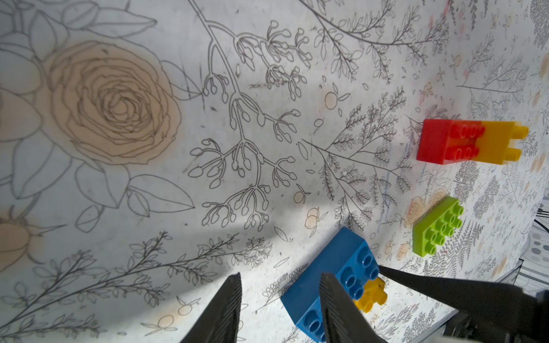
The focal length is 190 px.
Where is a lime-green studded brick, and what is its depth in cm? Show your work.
Position in the image: (439, 224)
Opposite edges: (413, 251), (459, 204)
Apparent size = sqrt((459 - 413)**2 + (251 - 204)**2) = 66 px
Actual size ~ 6.6 cm
Distance = focal length * actual size / apparent size = 190 * 6.6 / 66 = 19.0 cm
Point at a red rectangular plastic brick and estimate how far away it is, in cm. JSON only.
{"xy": [449, 137], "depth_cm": 14.2}
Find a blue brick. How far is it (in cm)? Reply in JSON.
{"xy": [346, 259], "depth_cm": 12.1}
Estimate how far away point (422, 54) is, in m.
0.135
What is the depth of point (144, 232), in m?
0.081
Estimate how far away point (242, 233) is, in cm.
10.2
